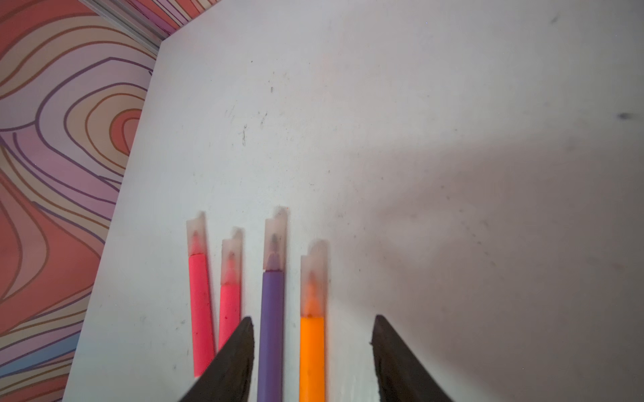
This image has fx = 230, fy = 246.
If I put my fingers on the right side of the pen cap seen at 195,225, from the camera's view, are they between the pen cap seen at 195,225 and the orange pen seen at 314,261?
yes
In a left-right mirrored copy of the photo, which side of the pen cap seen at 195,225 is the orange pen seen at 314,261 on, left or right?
left
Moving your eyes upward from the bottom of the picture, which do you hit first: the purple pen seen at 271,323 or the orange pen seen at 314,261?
the purple pen
